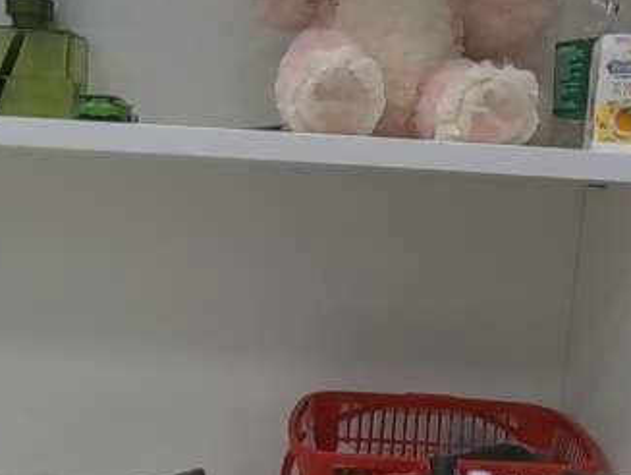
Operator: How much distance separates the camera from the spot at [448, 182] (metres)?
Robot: About 0.689 m.
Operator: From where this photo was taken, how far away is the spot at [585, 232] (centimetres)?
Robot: About 67.6 cm.
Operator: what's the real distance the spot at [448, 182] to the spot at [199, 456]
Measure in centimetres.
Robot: About 34.9 cm.
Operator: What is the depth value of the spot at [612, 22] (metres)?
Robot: About 0.533 m.
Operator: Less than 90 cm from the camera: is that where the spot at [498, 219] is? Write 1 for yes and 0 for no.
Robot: 1
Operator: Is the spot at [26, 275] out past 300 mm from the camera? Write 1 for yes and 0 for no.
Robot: 1
